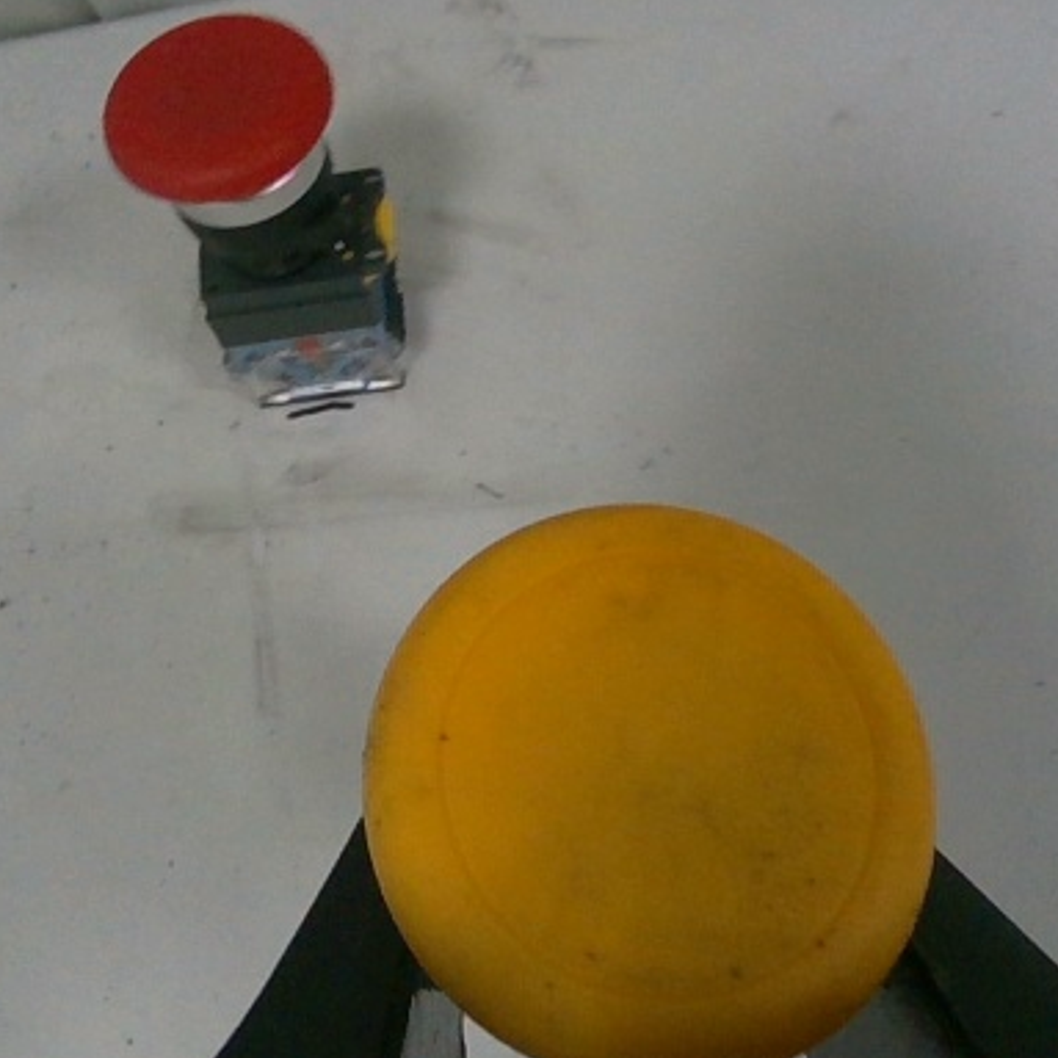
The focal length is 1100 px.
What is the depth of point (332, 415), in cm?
23.5
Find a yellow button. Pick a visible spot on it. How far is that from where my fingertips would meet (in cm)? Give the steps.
Where the fingertips would meet: at (560, 741), depth ≈ 10.0 cm
Yellow button: at (647, 783), depth ≈ 6.8 cm
Ahead = object depth - fingertip depth = 6.8 - 10.0 = -3.2 cm
Right of the fingertips ≈ 0.3 cm
Down from the fingertips ≈ -0.5 cm
Straight-line distance = √(ahead² + right² + down²) = √((-3.2)² + 0.3² + (-0.5)²) = 3.3 cm
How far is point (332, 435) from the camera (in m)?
0.233
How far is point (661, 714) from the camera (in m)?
0.069
